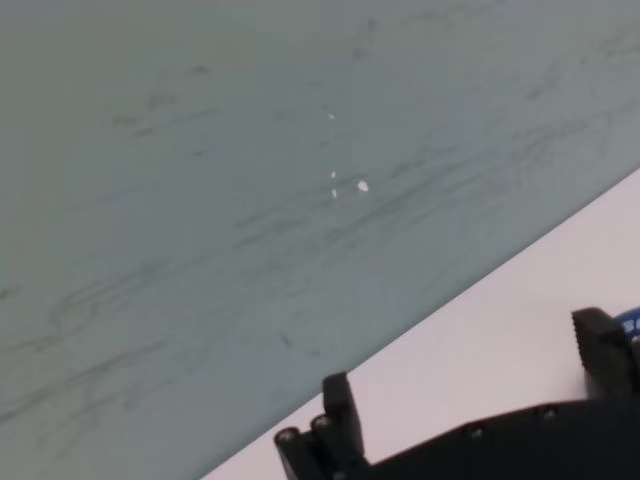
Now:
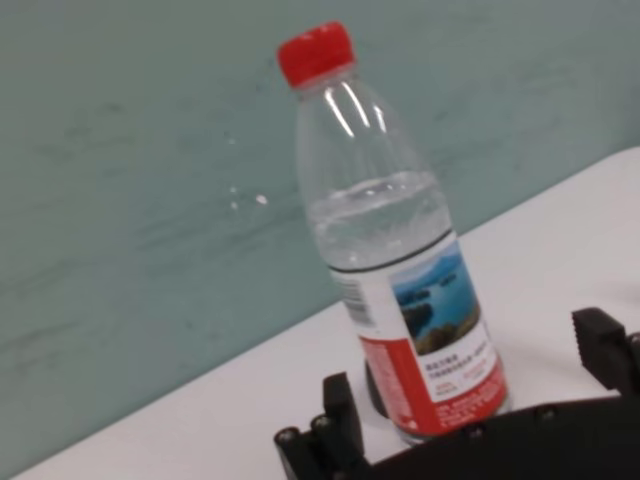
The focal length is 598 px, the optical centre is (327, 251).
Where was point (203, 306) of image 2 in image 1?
[304, 320]
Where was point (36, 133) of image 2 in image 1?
[108, 102]
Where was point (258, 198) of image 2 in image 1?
[359, 185]
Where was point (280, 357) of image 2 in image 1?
[410, 376]
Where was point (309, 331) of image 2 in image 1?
[429, 342]
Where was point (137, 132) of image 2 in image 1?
[227, 103]
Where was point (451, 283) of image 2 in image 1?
out of view
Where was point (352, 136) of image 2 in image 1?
out of view
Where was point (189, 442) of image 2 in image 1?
out of view
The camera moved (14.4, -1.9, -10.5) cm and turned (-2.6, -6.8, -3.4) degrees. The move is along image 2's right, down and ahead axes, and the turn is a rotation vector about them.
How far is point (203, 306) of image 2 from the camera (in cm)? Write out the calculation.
In image 1: (304, 320)
Lens distortion: small
Corrected for the turn = (304, 320) rotated by (2.6, 6.8, 3.4) degrees = (372, 293)
Shift in x = 372 − 203 = 169 px
Pixels from centre = 372 − 327 = 45 px
Depth = (focal length × move right − pixels from centre × move ahead) ÷ shift = (598 × 14.4 − 45 × (-10.5)) ÷ 169 = (8611.2 − (-472.5)) ÷ 169 = 9083.7 ÷ 169 = 53.7 cm
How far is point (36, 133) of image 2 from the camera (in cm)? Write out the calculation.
In image 1: (108, 102)
Lens distortion: small
Corrected for the turn = (108, 102) rotated by (2.6, 6.8, 3.4) degrees = (193, 68)
Shift in x = 193 − 36 = 157 px
Pixels from centre = 193 − 327 = -134 px
Depth = (focal length × move right − pixels from centre × move ahead) ÷ shift = (598 × 14.4 − (-134) × (-10.5)) ÷ 157 = (8611.2 − 1407) ÷ 157 = 7204.2 ÷ 157 = 45.9 cm
